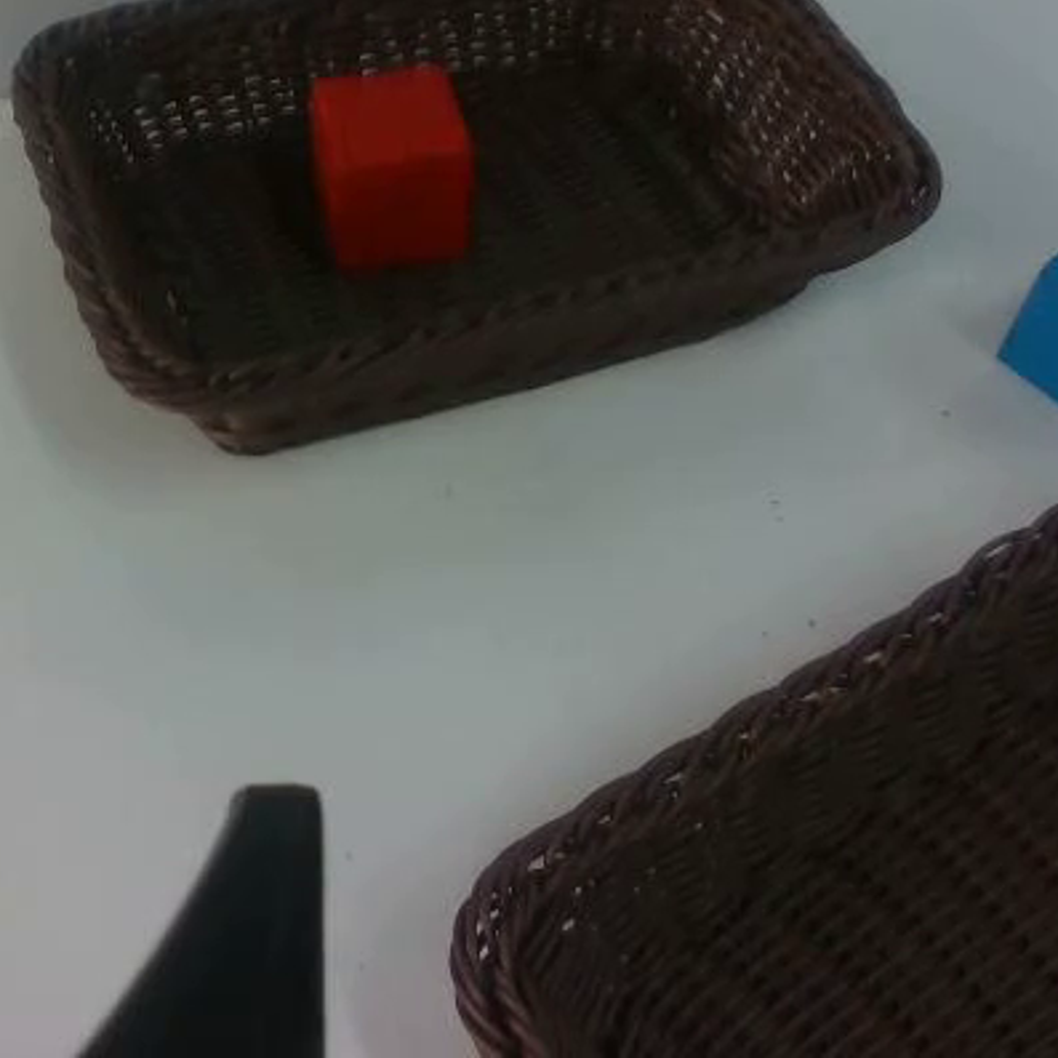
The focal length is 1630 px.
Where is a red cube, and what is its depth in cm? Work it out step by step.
Position in the image: (395, 163)
Endpoints: (383, 74), (407, 261)
Size in the image = sqrt((407 - 383)^2 + (261 - 74)^2) = 189 px
Actual size: about 6.7 cm
Distance = focal length * actual size / size in the image = 1630 * 6.7 / 189 = 57.8 cm
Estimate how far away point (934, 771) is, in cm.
48.3
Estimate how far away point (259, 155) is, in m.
0.64
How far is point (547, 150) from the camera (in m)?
0.64
